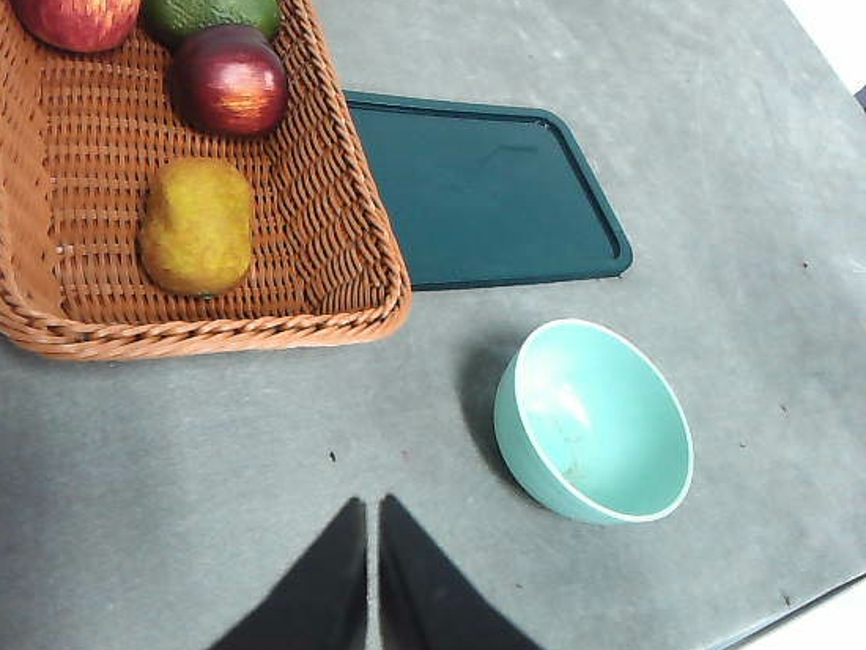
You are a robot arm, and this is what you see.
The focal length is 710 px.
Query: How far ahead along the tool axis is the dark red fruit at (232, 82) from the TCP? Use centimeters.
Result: 31.1cm
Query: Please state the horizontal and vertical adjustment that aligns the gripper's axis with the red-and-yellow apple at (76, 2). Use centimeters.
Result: left 15.5cm; up 10.8cm
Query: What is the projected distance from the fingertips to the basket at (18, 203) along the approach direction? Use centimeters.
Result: 21.5cm
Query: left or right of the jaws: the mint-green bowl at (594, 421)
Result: right
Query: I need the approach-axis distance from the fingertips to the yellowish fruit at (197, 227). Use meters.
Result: 0.230m
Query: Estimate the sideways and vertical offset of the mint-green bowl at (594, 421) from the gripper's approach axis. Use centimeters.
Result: right 14.0cm; down 13.4cm
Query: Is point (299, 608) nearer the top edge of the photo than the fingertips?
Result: no
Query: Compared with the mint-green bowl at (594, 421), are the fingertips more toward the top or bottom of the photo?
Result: bottom
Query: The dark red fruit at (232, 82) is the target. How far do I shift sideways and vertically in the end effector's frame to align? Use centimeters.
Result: left 7.8cm; up 6.9cm
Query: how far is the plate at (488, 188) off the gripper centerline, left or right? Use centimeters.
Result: right 8.5cm
